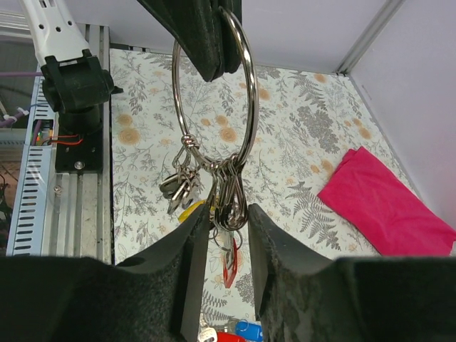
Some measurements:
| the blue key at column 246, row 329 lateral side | Right |
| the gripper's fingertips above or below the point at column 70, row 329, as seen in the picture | Above |
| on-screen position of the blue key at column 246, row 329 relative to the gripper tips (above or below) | Below |
